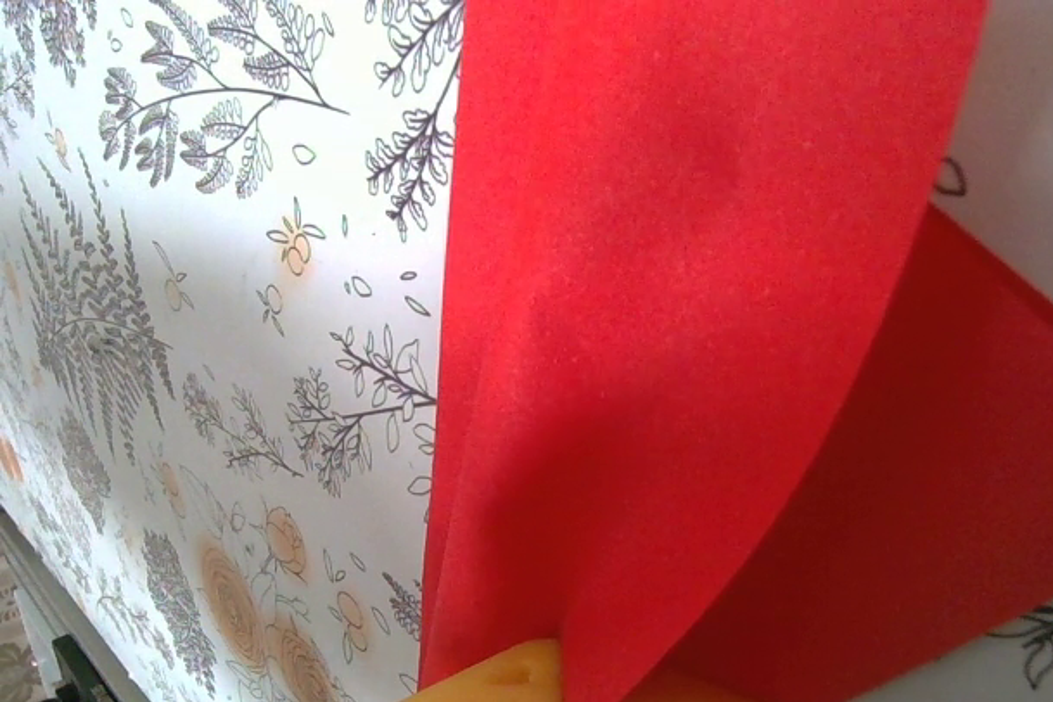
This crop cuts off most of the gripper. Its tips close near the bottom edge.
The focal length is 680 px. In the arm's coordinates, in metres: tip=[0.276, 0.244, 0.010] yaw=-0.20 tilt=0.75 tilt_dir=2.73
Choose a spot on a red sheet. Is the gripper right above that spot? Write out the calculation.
Red sheet: at (694, 180)
Spot straight below the gripper: (575, 665)
Offset right in the picture ≈ 0.021 m
Offset up in the picture ≈ 0.063 m
Picture right, in the arm's axes = (cos(yaw), sin(yaw)) = (cos(-0.20), sin(-0.20)) = (0.980, -0.199)
Picture up, in the arm's axes = (-sin(yaw), cos(yaw)) = (0.199, 0.980)
Move = offset right * picture right + offset up * picture up = 0.021 * (0.980, -0.199) + 0.063 * (0.199, 0.980) = (0.033, 0.058) m
New position = tip + move = (0.276, 0.244) + (0.033, 0.058) = (0.309, 0.302) m
Length of the move = sqrt(0.033^2 + 0.058^2) = 0.067 m
Lined up (within 0.02 m)? 0.067 >= 0.02, so no
